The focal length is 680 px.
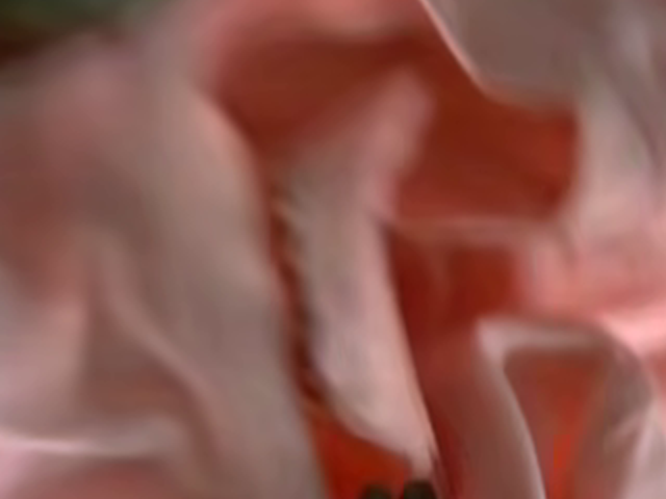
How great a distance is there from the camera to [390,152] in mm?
152

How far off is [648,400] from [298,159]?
0.10m

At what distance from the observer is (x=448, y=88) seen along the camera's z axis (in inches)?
5.86

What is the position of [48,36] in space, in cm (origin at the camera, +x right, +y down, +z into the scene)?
(-6.3, -4.8, 16.1)

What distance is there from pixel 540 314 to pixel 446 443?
39 millimetres

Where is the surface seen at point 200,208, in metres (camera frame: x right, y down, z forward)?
(-0.030, -0.009, 0.161)

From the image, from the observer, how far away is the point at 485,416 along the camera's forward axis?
6.24 inches

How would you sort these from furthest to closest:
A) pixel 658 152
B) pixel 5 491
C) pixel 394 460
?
pixel 5 491, pixel 394 460, pixel 658 152

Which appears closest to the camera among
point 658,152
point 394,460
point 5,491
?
point 658,152

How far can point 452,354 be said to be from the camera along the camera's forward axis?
0.523 ft

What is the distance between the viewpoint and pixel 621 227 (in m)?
0.15

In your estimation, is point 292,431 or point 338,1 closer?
point 338,1

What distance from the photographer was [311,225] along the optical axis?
0.16 metres

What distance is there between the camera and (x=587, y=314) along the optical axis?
0.16m

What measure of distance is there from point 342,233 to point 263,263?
0.067 feet

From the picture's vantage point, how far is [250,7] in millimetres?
149

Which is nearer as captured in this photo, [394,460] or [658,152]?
[658,152]

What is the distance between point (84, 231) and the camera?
169 mm

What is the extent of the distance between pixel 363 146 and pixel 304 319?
43mm

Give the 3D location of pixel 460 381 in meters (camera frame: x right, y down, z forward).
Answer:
(0.031, 0.032, 0.159)

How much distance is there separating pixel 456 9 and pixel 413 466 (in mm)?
106

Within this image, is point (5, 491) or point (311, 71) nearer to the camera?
point (311, 71)
